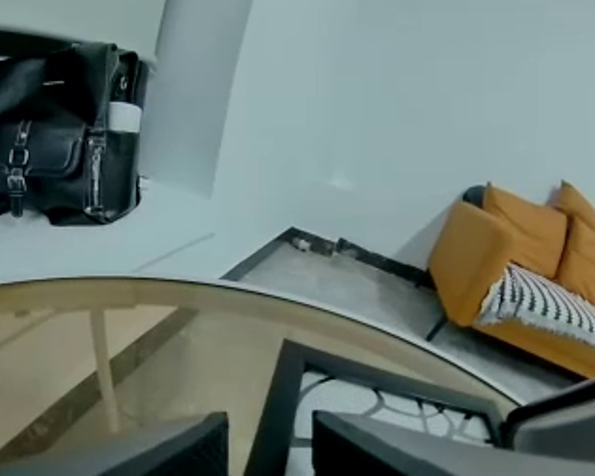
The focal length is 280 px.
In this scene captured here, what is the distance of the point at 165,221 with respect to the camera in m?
0.532

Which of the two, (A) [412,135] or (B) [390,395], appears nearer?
(B) [390,395]

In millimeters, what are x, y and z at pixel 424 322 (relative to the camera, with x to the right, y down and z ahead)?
(586, 373, 1222)

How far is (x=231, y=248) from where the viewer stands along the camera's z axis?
0.905 metres

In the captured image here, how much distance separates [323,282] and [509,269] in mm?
772

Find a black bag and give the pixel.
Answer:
(51, 140)

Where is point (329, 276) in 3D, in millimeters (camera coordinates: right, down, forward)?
(158, 187, 1380)

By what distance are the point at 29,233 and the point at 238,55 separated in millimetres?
514

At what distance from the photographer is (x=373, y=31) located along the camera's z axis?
51.50 inches

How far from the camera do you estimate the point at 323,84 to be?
1.157 metres

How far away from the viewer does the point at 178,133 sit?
628mm

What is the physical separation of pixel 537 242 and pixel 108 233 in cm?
164.5

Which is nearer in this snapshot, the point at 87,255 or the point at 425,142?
the point at 87,255

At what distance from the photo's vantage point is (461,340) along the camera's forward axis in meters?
1.149

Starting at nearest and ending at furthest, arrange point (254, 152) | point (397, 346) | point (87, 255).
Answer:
point (397, 346)
point (87, 255)
point (254, 152)

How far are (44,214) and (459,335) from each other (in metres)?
1.516

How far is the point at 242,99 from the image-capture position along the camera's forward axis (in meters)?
0.629

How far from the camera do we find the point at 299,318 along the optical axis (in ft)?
0.729
